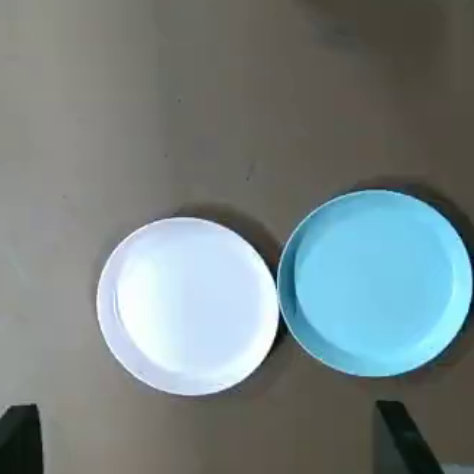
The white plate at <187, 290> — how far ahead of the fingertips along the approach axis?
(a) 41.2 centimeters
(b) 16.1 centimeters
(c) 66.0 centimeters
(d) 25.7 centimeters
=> (a) 41.2 centimeters
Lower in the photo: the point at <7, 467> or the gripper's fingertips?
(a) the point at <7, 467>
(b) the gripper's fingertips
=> (a) the point at <7, 467>
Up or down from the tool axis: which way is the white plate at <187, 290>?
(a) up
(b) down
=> (b) down
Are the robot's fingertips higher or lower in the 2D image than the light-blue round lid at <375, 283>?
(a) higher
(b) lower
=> (b) lower
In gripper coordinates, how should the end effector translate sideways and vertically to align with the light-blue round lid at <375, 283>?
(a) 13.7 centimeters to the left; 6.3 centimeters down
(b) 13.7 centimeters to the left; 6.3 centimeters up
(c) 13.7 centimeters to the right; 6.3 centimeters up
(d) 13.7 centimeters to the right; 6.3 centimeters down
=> (d) 13.7 centimeters to the right; 6.3 centimeters down
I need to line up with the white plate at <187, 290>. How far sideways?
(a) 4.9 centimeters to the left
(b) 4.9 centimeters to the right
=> (a) 4.9 centimeters to the left
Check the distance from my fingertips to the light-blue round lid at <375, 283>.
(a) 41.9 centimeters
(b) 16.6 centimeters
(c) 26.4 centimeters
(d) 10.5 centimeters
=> (a) 41.9 centimeters
